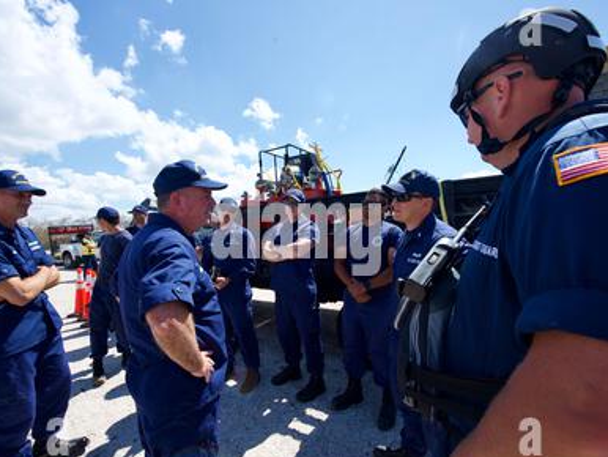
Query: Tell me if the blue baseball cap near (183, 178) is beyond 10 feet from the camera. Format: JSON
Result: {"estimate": false}
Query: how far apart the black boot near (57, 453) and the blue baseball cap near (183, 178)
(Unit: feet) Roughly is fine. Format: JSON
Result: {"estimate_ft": 5}
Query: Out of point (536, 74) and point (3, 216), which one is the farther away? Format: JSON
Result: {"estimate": "point (3, 216)"}
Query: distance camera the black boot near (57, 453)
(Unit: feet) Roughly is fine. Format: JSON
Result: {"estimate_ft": 7}
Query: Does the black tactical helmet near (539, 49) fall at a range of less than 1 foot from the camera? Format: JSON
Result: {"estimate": false}
